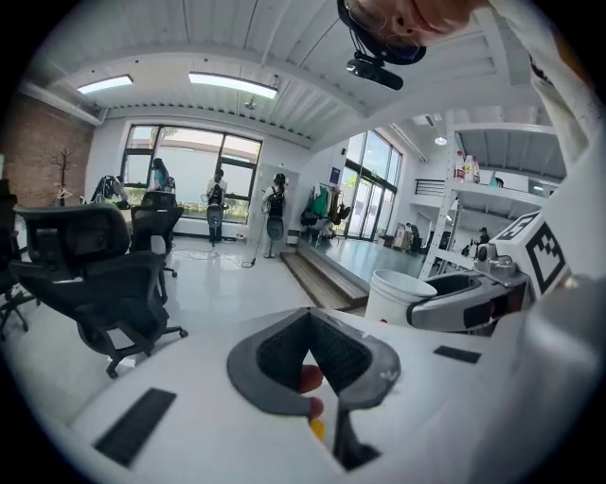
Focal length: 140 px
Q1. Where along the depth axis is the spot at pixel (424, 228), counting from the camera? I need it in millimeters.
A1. 7779 millimeters or so.

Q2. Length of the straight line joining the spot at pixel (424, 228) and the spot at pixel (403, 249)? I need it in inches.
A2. That's roughly 180.4 inches.

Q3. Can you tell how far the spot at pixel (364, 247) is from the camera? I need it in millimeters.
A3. I'd estimate 4354 millimeters.

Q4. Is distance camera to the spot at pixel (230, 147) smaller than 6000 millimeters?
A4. Yes.

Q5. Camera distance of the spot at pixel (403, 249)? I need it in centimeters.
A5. Close to 531.4 centimeters.

